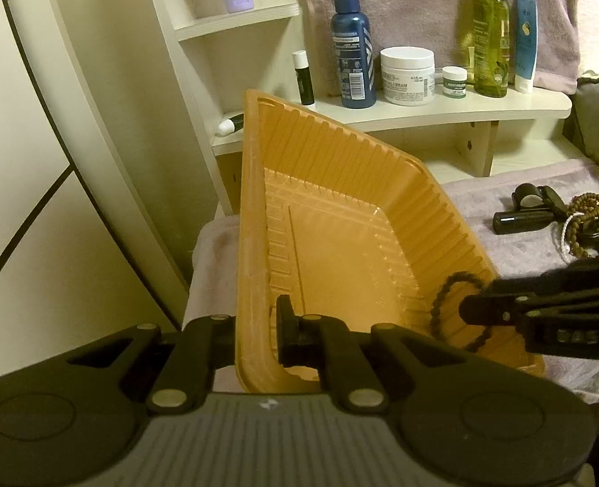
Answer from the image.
Find an orange plastic tray. Give the pixel, then the depth in metres.
Answer: 335,214, 0.316 metres
What depth would a depth sensor at the camera report for the green bottle at 489,34 (metres)?
Answer: 0.298 metres
Do you see a white jar anywhere?
Answer: yes
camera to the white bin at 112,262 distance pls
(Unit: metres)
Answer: No white bin in view, so I can't say.
